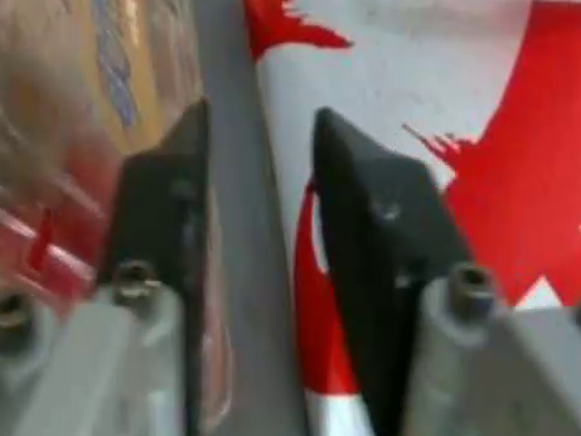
What depth does the camera see point (451, 121) at?
Answer:
About 28.8 cm.
does point (349, 62) sit further than 25 cm away from the lens
Reply YES or NO.
Answer:
YES.
Depth reading at point (272, 203)?
Answer:
About 34.6 cm.
Please estimate how far point (451, 121) lies from point (523, 156).
Answer:
About 3.4 cm.
What's the extra depth of point (391, 24) beyond point (523, 156)?
Answer:
About 5.6 cm.
What's the camera's distance to point (396, 96)?
Answer:
About 31.0 cm.
how far away is point (255, 251) from the camera in this shot
Answer:
About 30.0 cm.
Work out how far point (396, 96) is from point (255, 251).
Answer:
About 9.0 cm.
